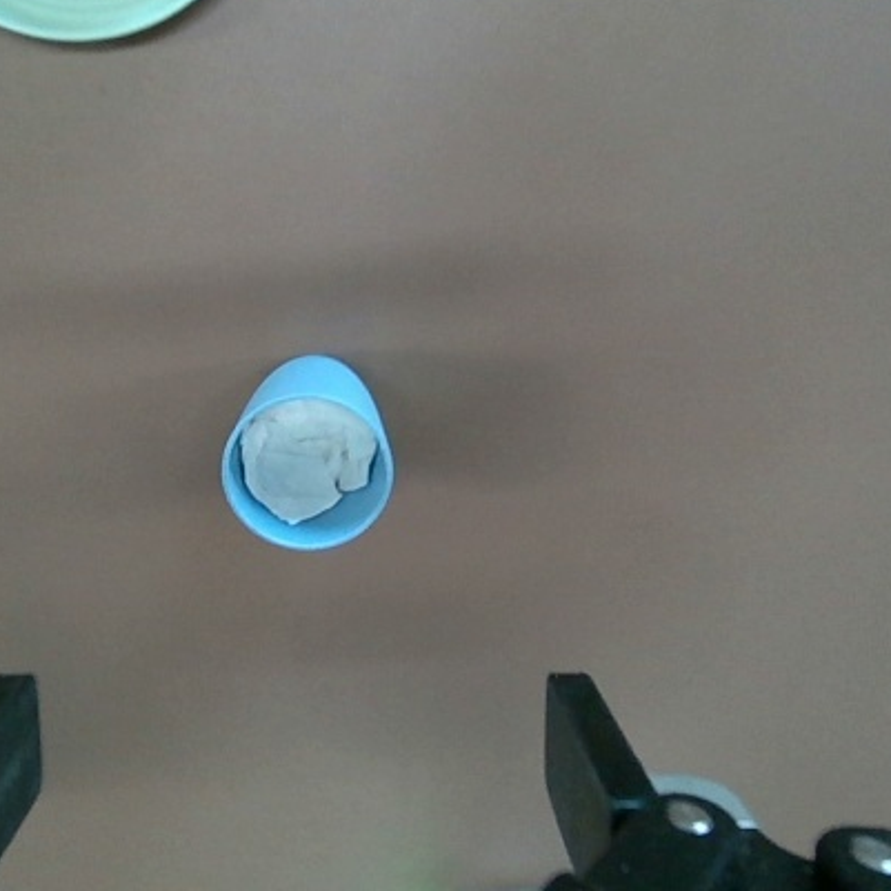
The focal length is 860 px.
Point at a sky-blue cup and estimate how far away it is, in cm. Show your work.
Position in the image: (305, 378)
Opposite edges: (252, 400), (373, 521)
Size in the image = √((373 - 252)² + (521 - 400)²) = 171 px
True size ≈ 8.2 cm
Distance = focal length × true size / size in the image = 860 × 8.2 / 171 = 41.2 cm
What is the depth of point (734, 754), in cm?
58.1
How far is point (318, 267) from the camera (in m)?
0.476
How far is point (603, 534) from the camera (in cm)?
52.8
